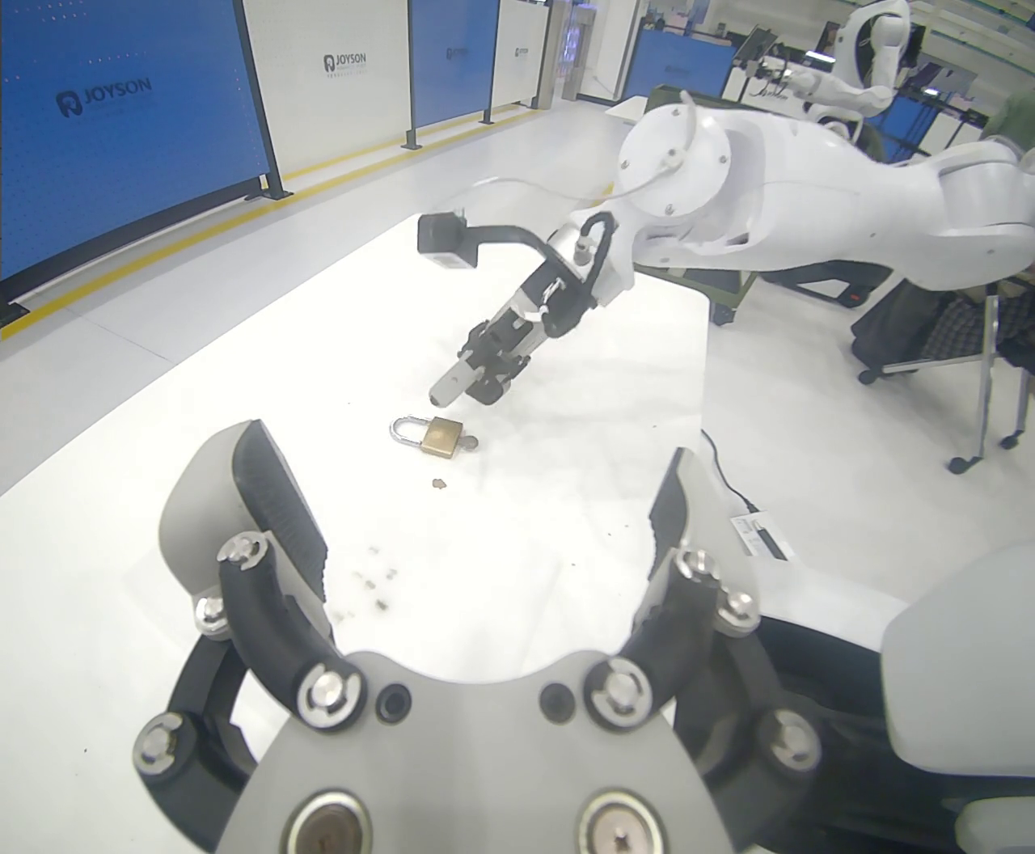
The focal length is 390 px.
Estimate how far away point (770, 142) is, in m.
0.24
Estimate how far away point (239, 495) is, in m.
0.08
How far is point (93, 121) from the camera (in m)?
1.29
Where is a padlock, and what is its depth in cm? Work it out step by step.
Pixel: (443, 434)
Opposite edges: (391, 424), (477, 446)
Size in pixels = √((477 − 391)² + (446 − 424)²) = 89 px
Real size ≈ 9.6 cm
Distance from the camera = focal length × real size / size in pixels = 390 × 9.6 / 89 = 42.1 cm
